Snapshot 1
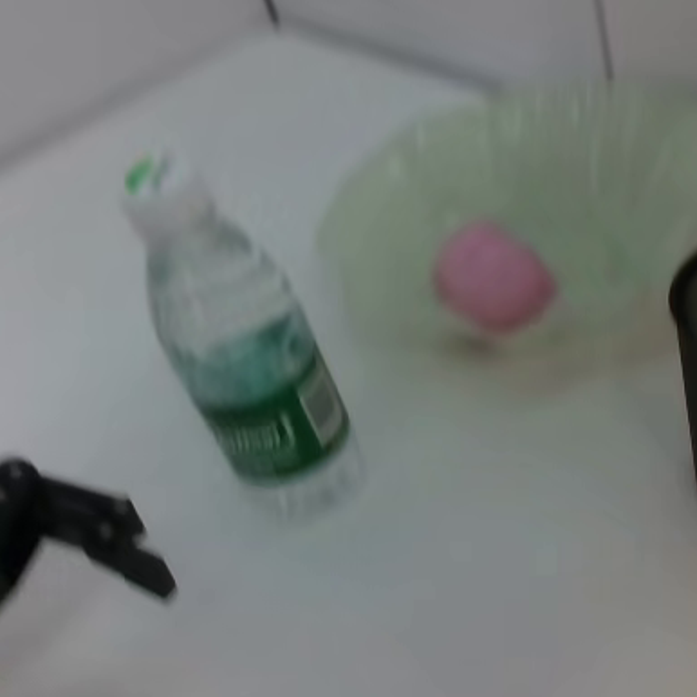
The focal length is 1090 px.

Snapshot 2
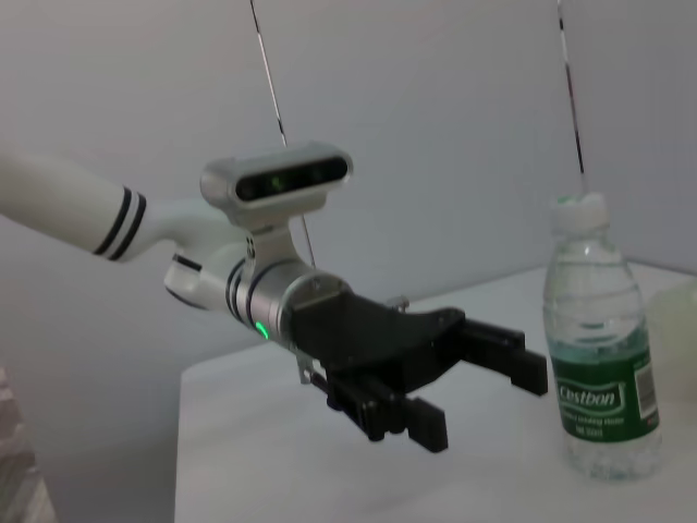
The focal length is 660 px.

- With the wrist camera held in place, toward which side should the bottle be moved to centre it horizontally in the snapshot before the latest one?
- Right
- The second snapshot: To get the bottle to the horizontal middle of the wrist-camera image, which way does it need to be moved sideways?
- Left
